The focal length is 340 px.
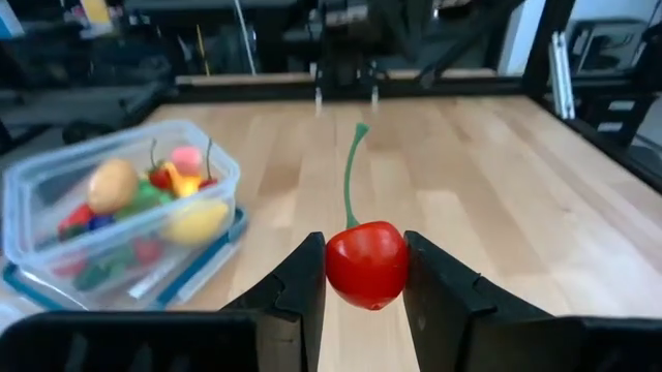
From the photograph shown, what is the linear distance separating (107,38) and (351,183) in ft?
5.958

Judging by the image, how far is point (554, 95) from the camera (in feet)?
1.888

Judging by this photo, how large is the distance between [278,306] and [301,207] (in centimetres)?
31.4

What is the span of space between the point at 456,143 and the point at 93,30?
192.8 cm

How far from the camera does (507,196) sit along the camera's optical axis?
0.381 meters

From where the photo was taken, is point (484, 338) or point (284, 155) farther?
point (284, 155)

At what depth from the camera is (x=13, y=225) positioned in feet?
0.829

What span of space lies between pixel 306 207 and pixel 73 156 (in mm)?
241

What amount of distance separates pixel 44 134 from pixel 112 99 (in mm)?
688

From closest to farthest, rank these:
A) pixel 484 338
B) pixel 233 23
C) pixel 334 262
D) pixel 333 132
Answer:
pixel 484 338 < pixel 334 262 < pixel 333 132 < pixel 233 23

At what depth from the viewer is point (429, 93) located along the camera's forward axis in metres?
0.641

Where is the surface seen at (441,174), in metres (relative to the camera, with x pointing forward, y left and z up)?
(0.423, -0.135, 0.019)

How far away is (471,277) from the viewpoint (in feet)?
0.240

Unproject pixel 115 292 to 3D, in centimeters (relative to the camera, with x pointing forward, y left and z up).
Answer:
(27.2, 18.0, -8.5)

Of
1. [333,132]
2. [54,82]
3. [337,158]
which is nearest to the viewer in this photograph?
[337,158]

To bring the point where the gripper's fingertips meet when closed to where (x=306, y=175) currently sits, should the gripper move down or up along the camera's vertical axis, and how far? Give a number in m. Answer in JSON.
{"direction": "up", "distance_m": 0.037}

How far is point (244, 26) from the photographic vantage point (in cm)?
87.0

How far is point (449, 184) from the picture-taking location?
40.5cm

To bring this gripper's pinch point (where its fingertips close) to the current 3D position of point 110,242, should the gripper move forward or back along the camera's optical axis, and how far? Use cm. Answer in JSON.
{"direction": "forward", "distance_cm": 12.9}

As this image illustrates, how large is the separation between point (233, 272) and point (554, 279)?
0.915ft

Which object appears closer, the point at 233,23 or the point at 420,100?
the point at 420,100

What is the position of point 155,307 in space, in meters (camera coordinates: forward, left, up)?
(0.261, 0.140, -0.093)

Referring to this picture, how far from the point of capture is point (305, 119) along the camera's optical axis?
22.49 inches

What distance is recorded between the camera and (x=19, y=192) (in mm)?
292

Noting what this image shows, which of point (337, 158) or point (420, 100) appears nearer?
point (337, 158)

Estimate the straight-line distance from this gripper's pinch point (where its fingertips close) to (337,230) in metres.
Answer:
0.233

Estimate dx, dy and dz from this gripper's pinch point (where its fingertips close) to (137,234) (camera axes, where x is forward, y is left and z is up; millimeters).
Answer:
(139, 157, -14)
